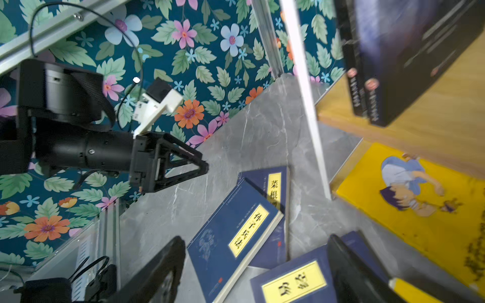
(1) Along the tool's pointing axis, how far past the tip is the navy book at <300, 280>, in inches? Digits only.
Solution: 3.2
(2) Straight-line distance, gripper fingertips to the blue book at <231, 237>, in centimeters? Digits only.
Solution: 26.6
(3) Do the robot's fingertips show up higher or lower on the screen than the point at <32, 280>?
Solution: higher
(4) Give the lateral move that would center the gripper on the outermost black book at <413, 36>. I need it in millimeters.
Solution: right 115
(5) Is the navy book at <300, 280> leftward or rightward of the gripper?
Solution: right
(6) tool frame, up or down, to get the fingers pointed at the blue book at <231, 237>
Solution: down
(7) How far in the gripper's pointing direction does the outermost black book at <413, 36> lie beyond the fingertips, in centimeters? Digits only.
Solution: 7.8
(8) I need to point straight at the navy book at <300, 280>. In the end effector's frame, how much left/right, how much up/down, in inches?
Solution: right 2.9, down 7.8
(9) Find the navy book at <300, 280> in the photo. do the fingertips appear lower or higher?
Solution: higher
